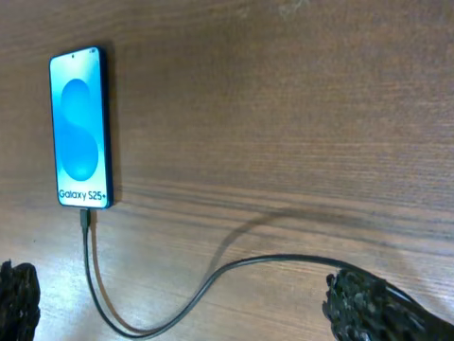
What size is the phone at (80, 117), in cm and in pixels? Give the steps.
Physical size: about 15.7 cm
Opposite edges: (77, 50), (84, 206)
Size in the image = sqrt((84 - 77)^2 + (206 - 50)^2) = 156 px
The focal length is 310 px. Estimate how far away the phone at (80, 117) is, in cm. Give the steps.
Distance = focal length * physical size / size in the image = 310 * 15.7 / 156 = 31.2 cm
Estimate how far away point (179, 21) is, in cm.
26.1
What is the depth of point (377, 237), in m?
0.20
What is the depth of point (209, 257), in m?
0.26
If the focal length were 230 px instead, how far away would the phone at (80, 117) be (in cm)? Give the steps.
Distance = focal length * physical size / size in the image = 230 * 15.7 / 156 = 23.1 cm
